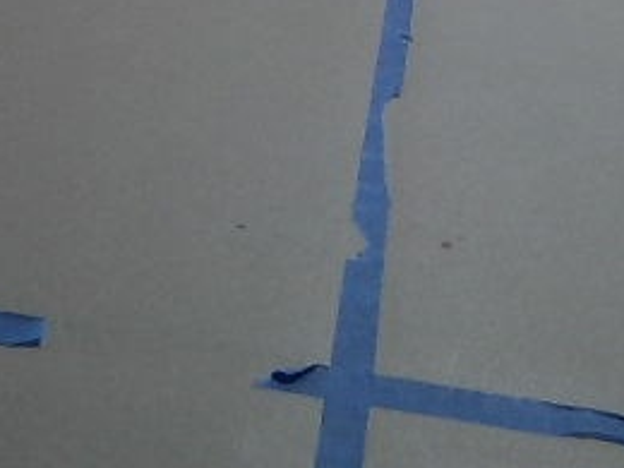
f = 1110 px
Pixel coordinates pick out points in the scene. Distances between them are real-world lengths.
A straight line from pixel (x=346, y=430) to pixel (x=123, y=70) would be 6.4 in long.
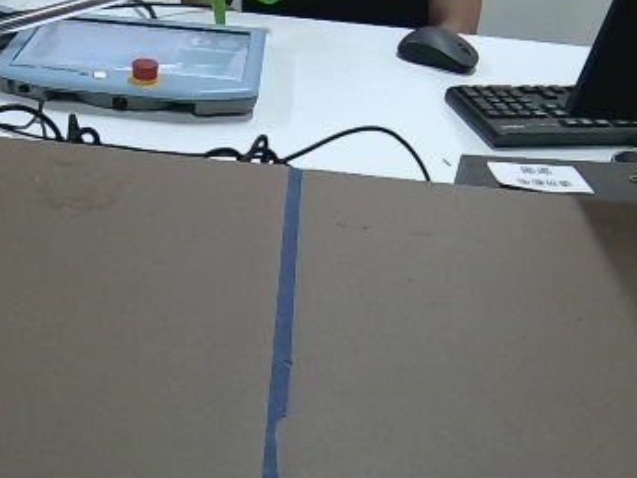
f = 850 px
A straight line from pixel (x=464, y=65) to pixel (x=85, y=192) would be 27.5 in long.
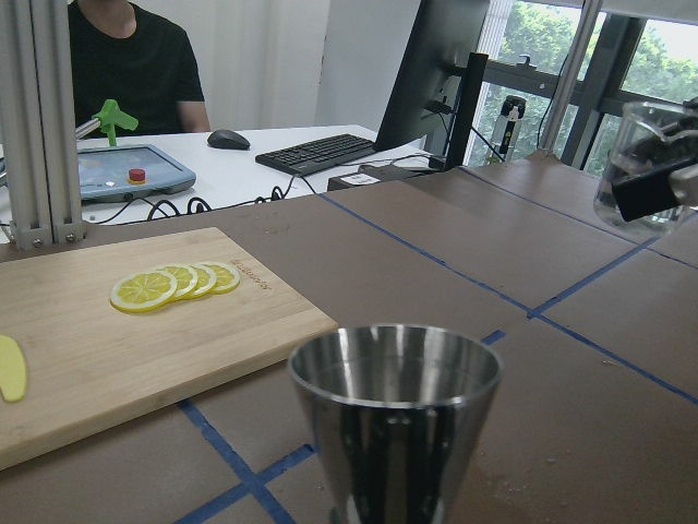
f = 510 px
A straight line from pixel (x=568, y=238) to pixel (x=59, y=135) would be 29.2 in long.
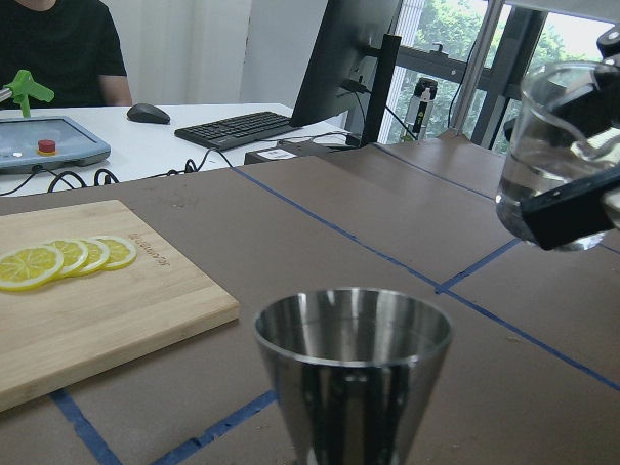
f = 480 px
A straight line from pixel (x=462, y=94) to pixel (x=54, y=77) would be 44.2 in long.
